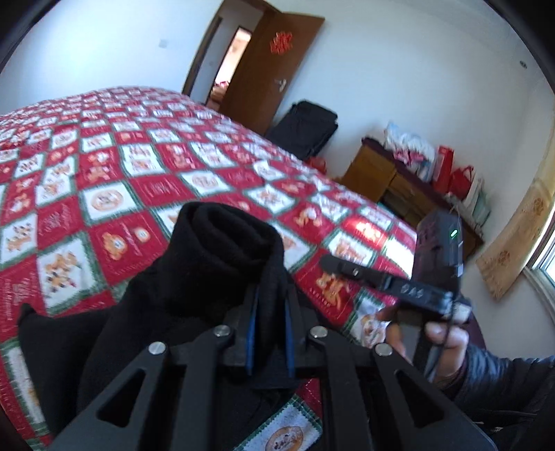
Query: Camera-to-point at [200, 328] range?
A: 118 mm
B: 79 mm
Result: A: 118 mm
Query: From where the camera stands, is the point at [383, 170] or the point at [328, 58] closer?
A: the point at [328, 58]
B: the point at [383, 170]
Result: B: the point at [383, 170]
Query: What depth would a depth sensor at the camera report for the point at [277, 373]?
A: 25 mm
B: 95 mm
C: 60 mm
D: 39 mm
Result: B: 95 mm
Query: Work out how far the point at [422, 135] is from the camera's viewpoint.
A: 710 mm
B: 1447 mm
Result: B: 1447 mm
Query: If I'm looking through this camera, how far away is the point at [232, 325]?
A: 131 mm
B: 78 mm
Result: B: 78 mm
